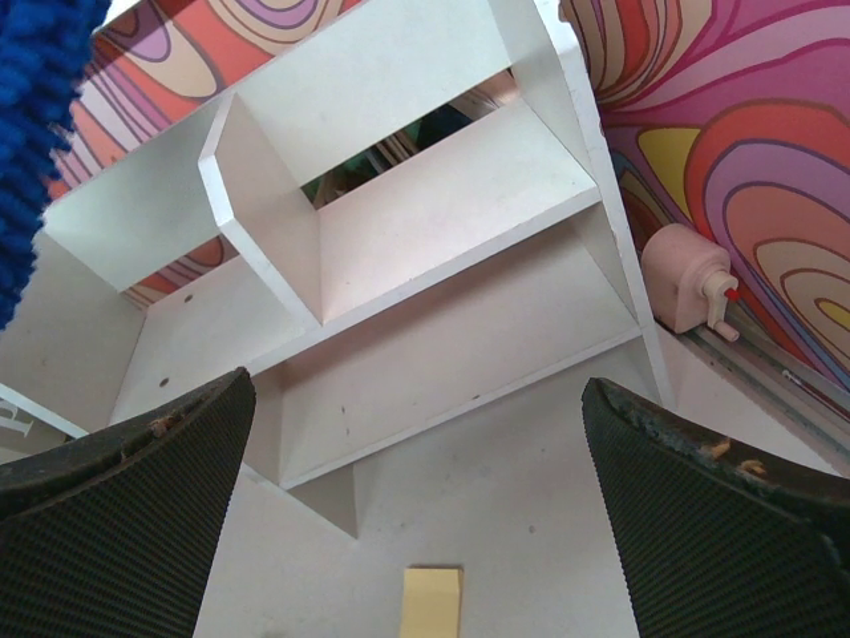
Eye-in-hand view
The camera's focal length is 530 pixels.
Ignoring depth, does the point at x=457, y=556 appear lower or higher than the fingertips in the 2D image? Lower
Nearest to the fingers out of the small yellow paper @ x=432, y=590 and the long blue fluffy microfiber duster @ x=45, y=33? The long blue fluffy microfiber duster
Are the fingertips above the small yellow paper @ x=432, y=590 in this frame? Yes
